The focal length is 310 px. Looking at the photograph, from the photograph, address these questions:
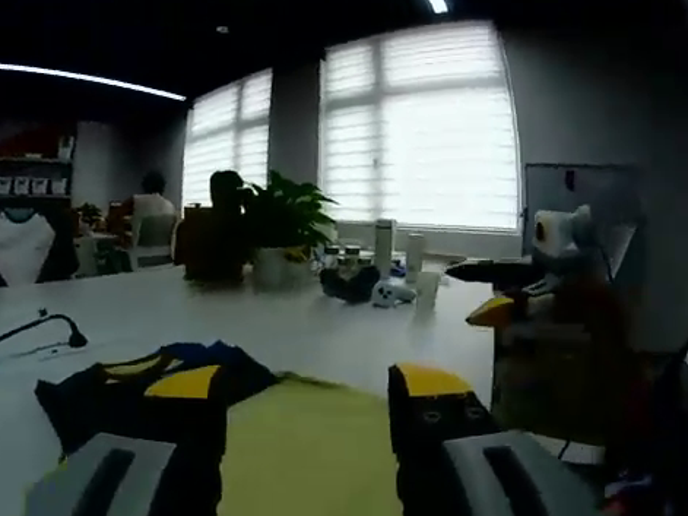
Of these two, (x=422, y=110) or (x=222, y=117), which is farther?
(x=222, y=117)

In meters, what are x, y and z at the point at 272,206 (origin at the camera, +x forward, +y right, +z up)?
(0.916, -0.219, 0.156)

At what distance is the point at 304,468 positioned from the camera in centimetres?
23.7

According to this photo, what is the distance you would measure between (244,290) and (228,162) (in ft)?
9.94

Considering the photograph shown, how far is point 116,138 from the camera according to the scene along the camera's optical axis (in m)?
3.90

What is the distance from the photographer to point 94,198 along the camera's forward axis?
3624mm

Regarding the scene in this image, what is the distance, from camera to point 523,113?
6.088ft

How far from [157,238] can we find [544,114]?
10.961ft

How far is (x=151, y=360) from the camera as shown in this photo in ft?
1.28

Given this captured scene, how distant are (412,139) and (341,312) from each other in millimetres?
2028

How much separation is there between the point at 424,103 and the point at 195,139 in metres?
3.18

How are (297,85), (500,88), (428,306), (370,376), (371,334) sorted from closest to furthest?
(370,376) → (371,334) → (428,306) → (500,88) → (297,85)

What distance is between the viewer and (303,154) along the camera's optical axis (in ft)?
9.25

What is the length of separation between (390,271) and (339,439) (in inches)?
38.75

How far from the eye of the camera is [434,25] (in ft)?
6.73

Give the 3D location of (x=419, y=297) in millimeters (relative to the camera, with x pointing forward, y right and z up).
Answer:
(804, 204, -107)

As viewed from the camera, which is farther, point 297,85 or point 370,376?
point 297,85

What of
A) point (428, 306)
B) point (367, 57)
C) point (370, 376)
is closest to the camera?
point (370, 376)

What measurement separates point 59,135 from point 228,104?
9.688ft

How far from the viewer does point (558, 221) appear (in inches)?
11.06

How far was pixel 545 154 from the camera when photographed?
1.83 metres

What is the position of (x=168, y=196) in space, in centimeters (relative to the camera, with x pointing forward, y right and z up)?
(411.4, -269.0, 91.7)

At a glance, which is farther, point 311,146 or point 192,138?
point 192,138
